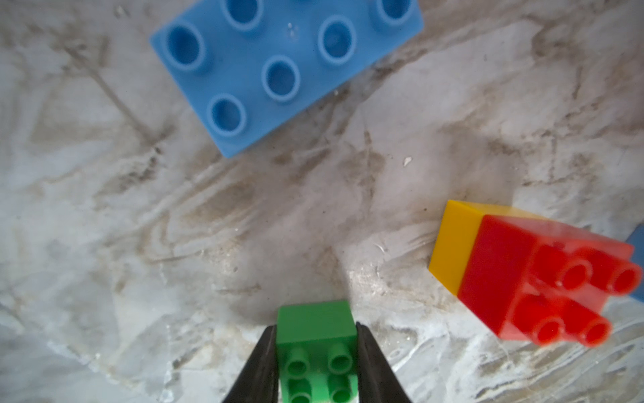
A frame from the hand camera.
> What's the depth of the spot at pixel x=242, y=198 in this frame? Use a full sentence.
The estimated depth of the spot at pixel x=242, y=198 from the camera is 0.086 metres.
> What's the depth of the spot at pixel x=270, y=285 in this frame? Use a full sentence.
The estimated depth of the spot at pixel x=270, y=285 from the camera is 0.098 metres.
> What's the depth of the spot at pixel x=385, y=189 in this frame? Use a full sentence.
The estimated depth of the spot at pixel x=385, y=189 from the camera is 0.091 metres.
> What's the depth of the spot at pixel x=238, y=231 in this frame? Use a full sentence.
The estimated depth of the spot at pixel x=238, y=231 from the camera is 0.090 metres.
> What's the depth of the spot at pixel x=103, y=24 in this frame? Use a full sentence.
The estimated depth of the spot at pixel x=103, y=24 from the camera is 0.068 metres.
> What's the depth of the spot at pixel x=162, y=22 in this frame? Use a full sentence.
The estimated depth of the spot at pixel x=162, y=22 from the camera is 0.069 metres.
